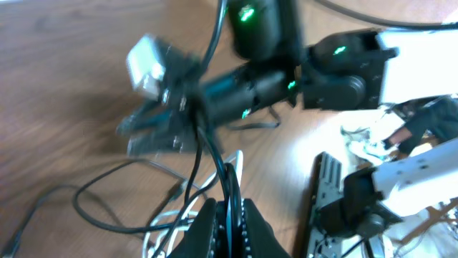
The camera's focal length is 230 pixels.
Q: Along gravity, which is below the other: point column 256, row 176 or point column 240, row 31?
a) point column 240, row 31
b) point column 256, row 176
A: b
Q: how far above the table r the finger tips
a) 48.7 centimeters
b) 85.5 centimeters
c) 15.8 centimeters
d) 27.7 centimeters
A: d
